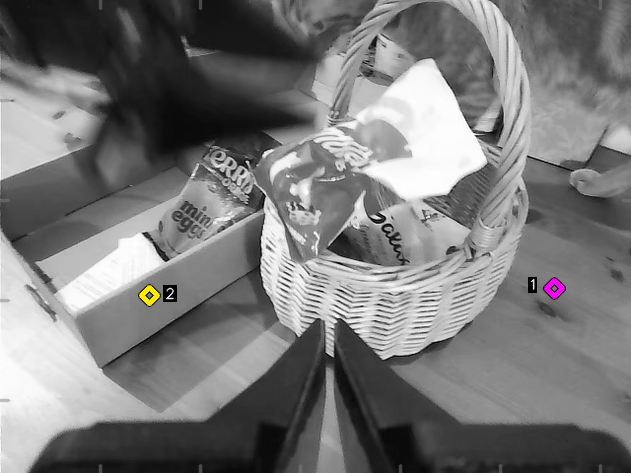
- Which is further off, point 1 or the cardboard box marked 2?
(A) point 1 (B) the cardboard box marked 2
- (A) point 1
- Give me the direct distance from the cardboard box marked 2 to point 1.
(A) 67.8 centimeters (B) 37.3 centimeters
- (B) 37.3 centimeters
